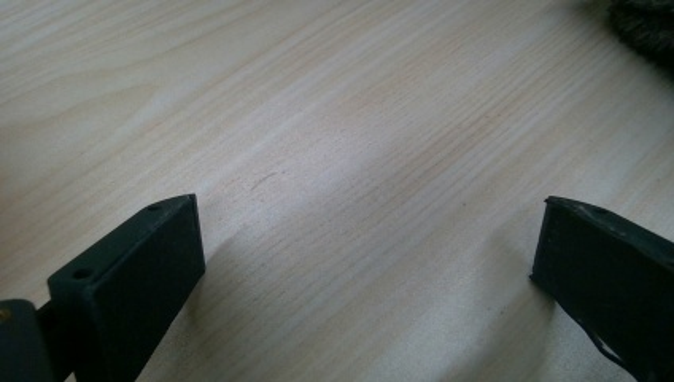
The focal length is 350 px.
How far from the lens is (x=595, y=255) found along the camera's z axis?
70 mm

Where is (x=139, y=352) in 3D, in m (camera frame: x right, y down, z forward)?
(-0.036, 0.030, 0.063)

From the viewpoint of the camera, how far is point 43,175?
4.44 inches

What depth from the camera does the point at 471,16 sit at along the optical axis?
14.5 centimetres

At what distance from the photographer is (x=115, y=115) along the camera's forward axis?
123 millimetres

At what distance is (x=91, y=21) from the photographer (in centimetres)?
14.5

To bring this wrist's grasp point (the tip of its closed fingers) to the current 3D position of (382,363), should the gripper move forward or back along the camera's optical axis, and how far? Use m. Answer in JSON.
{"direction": "back", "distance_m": 0.023}

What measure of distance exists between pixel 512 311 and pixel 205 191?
0.098 m

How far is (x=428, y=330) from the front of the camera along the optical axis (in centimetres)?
9.3

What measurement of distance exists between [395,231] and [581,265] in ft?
0.153

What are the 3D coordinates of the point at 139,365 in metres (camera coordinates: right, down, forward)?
(-0.036, 0.032, 0.063)

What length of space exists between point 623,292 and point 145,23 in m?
0.181

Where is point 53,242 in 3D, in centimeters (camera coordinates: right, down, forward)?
(-8.5, 1.6, 10.3)

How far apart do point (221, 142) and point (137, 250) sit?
0.205ft

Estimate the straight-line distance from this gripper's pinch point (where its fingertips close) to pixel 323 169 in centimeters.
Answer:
2.0

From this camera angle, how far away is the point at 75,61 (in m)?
0.135

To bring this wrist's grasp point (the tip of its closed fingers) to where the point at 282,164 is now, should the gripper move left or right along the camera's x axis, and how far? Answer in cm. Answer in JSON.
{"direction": "left", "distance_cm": 2.8}

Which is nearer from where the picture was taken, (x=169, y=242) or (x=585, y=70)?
(x=169, y=242)

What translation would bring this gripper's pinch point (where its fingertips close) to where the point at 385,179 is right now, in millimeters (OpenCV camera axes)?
(6, -10, -1)

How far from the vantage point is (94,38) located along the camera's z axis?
0.141m

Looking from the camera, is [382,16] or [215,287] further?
[382,16]

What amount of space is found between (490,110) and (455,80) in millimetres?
18

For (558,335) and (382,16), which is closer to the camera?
(558,335)

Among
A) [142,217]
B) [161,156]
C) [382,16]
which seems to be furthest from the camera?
[382,16]

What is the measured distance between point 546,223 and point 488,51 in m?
0.083

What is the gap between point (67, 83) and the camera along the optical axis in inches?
5.13

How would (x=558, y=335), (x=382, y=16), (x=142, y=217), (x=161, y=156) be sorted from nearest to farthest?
(x=142, y=217) → (x=558, y=335) → (x=161, y=156) → (x=382, y=16)
